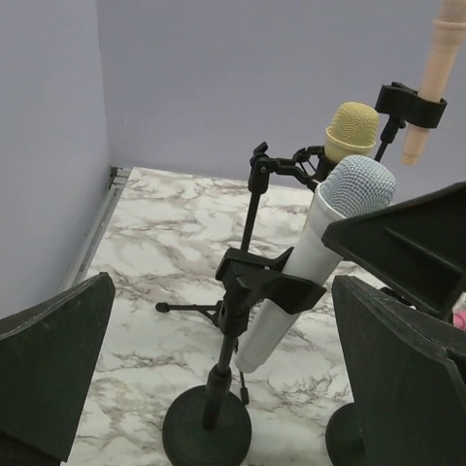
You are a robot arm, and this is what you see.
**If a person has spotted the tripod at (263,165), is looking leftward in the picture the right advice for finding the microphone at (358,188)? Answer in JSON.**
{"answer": "no"}

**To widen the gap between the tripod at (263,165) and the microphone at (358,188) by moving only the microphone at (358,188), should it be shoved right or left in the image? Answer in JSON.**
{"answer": "right"}

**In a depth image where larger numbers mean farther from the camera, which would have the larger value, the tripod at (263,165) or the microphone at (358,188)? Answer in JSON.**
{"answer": "the tripod"}

